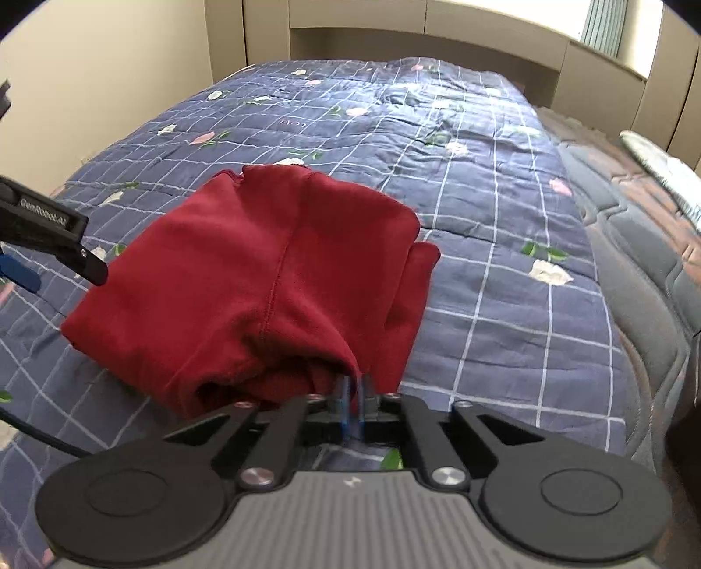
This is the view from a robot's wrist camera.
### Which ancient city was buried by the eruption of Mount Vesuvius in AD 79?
Pompeii was buried by the eruption of Mount Vesuvius in AD 79.

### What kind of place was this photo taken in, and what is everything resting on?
It looks like a bedroom, with a blue floral, checked cover spread over a bed.

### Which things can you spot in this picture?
Folded red fabric, patterned bedding, mattress, headboard, robot grippers

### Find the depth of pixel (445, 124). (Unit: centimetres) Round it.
52

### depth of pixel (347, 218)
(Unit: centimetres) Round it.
24

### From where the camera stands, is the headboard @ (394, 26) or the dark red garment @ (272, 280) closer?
dark red garment

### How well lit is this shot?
Bright, with light coming from the back right

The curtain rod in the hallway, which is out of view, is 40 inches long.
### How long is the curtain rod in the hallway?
The curtain rod in the hallway is 40 inches long.

